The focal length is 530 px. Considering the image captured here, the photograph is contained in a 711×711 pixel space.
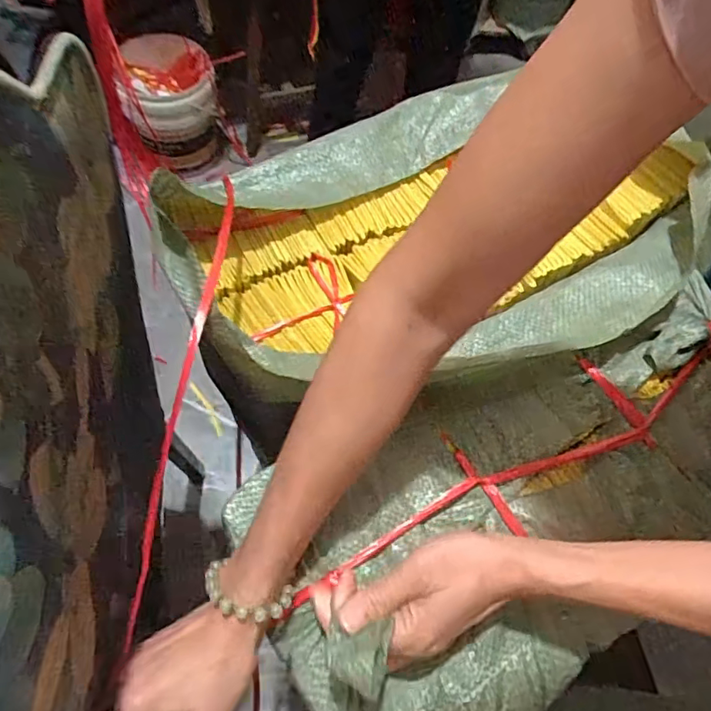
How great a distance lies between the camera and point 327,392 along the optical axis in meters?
0.315

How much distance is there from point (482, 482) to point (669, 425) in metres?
0.177

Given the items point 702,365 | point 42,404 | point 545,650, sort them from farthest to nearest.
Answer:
point 702,365 > point 545,650 > point 42,404

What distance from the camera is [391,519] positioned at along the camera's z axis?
0.396m

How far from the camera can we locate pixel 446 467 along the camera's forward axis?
0.418 metres

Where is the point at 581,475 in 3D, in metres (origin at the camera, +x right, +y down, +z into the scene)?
(0.177, 0.094, 0.418)

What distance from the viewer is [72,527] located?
0.266m

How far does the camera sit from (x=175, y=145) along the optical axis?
1.431m

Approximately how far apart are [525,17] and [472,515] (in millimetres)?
1759

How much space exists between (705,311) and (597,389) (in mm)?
151

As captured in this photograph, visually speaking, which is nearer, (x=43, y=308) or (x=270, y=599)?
(x=43, y=308)

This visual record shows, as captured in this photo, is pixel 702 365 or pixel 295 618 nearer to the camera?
pixel 295 618

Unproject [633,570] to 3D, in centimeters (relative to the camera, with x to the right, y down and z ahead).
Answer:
(15.9, 12.3, 30.6)

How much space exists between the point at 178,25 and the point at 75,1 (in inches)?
9.40

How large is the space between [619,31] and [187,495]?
109.6 cm

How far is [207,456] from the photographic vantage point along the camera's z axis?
44.96 inches

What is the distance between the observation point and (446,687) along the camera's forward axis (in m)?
0.347

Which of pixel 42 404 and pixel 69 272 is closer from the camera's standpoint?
pixel 42 404

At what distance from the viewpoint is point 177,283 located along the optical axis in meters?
0.416

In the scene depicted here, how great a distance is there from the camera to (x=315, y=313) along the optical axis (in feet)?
1.542

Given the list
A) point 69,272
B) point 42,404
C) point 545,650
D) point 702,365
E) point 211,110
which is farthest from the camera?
point 211,110

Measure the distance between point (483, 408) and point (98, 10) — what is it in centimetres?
142.9

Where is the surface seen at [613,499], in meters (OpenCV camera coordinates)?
(0.198, 0.110, 0.411)
